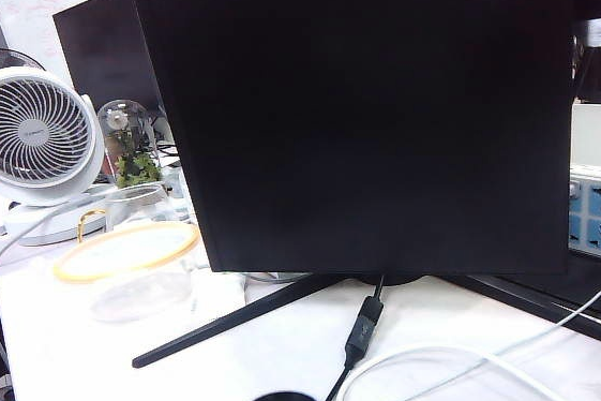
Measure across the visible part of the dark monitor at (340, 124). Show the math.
Physical span ≈ 35.0 cm
Edge pixels: (171, 124), (569, 124)
Span in the image = 569 - 171 = 398 px
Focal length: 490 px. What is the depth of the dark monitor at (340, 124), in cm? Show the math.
Depth = focal length * physical span / span in the image = 490 * 35.0 / 398 = 43.1 cm
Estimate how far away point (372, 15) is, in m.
0.379
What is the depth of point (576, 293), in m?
0.484
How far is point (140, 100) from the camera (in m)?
1.506
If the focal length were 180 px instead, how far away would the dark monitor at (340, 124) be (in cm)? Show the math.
Depth = focal length * physical span / span in the image = 180 * 35.0 / 398 = 15.8 cm
